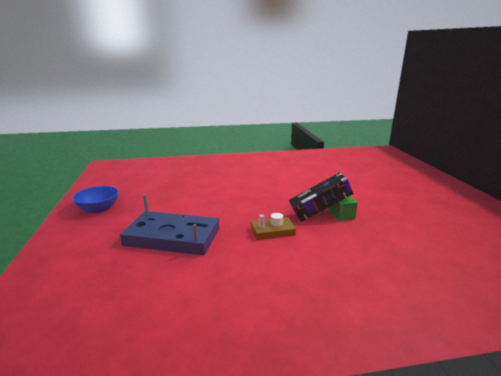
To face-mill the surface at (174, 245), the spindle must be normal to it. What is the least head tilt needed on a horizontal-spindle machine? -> Approximately 0 degrees
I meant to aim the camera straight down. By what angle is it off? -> Approximately 67 degrees
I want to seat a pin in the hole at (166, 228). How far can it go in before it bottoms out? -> Approximately 0.2 in
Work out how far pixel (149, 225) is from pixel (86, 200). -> Approximately 10.2 in
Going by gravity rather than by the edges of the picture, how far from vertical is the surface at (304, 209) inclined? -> Approximately 0 degrees
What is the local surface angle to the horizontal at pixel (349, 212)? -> Approximately 90 degrees
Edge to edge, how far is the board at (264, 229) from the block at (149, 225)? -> Approximately 2.9 in
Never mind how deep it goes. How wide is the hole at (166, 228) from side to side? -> Approximately 1.4 in
